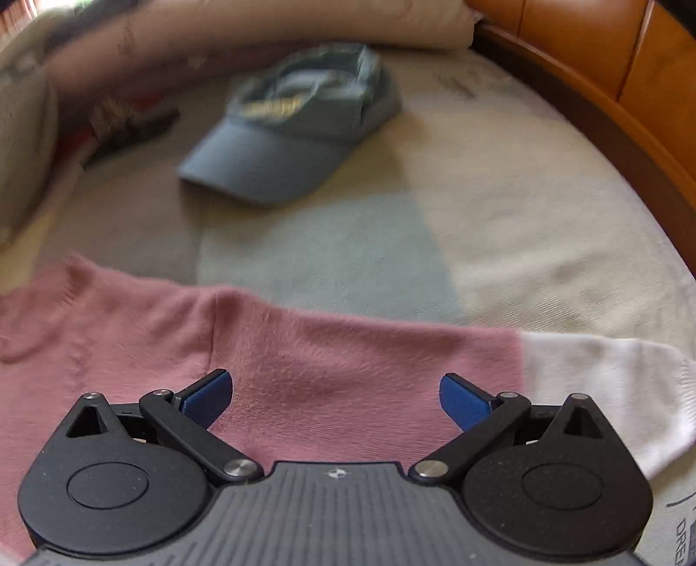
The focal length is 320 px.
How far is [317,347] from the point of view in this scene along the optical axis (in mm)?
172

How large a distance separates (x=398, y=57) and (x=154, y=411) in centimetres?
57.0

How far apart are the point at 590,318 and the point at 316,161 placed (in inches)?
9.67

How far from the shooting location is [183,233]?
0.762ft

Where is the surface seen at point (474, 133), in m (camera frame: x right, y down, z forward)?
(0.145, -0.174, 0.288)

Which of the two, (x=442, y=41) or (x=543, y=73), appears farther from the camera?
(x=442, y=41)

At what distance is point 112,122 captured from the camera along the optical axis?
1.009ft

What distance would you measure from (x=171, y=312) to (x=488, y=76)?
0.542m

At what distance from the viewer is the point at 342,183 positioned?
0.251m

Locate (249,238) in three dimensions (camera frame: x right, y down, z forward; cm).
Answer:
(-6.3, -4.4, 22.6)

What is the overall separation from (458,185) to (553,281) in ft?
0.366

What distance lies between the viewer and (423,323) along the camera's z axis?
0.182 meters

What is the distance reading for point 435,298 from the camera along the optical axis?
19.3 cm

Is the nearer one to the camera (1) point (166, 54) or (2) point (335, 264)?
(2) point (335, 264)

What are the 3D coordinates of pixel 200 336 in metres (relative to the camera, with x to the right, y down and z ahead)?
(-0.077, 0.021, 0.172)

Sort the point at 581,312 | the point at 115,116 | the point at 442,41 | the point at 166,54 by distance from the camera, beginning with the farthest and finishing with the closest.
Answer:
the point at 442,41 > the point at 166,54 > the point at 115,116 > the point at 581,312

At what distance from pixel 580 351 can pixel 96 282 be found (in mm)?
344

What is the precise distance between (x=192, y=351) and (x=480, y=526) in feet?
0.549

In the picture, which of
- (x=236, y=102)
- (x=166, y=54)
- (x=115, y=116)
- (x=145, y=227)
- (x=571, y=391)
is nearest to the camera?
(x=571, y=391)

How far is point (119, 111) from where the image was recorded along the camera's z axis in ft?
1.028

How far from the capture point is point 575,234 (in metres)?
0.212

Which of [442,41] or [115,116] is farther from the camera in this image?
[442,41]

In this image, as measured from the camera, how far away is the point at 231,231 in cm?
23.0
